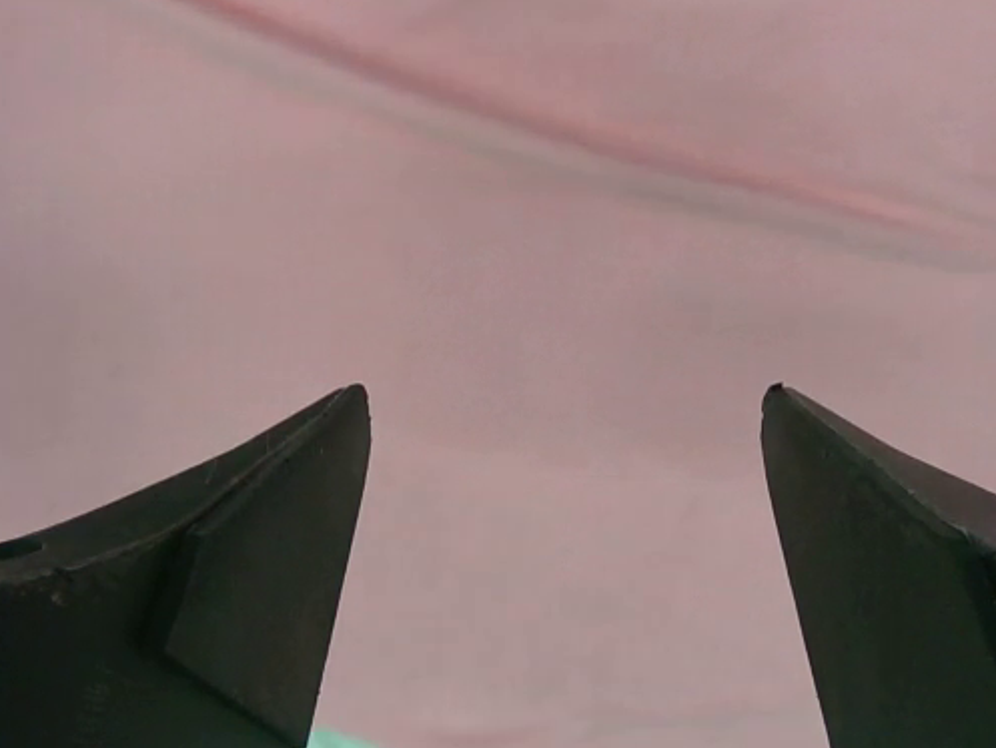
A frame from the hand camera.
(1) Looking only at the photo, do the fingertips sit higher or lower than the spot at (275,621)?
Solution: higher
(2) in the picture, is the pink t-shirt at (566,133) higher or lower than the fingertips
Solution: higher
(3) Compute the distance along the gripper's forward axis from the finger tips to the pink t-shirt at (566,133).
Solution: about 11.9cm
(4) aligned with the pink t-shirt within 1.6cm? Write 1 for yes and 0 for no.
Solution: 0
